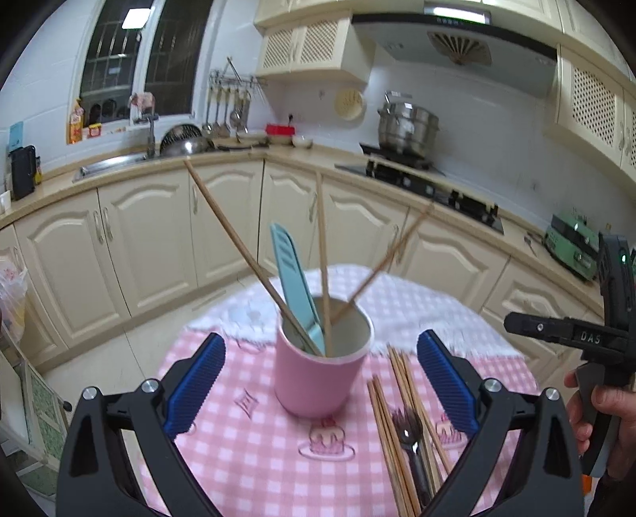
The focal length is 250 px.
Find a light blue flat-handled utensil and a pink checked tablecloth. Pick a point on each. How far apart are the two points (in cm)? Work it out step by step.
Light blue flat-handled utensil: at (292, 278), depth ≈ 21.0 cm
Pink checked tablecloth: at (247, 449), depth ≈ 17.6 cm
Offset across the image ≈ 16.9 cm
Depth offset = 21.0 − 17.6 = 3.4 cm
Straight-line distance = √(offset across the image² + depth offset²) = √(16.9² + 3.4²) = 17.2 cm
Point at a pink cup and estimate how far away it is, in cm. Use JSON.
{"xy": [322, 368], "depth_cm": 16.7}
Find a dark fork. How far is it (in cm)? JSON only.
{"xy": [410, 434], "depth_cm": 20.4}
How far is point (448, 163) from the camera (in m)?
1.14
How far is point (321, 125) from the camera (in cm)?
154.8
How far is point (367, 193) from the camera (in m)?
0.92
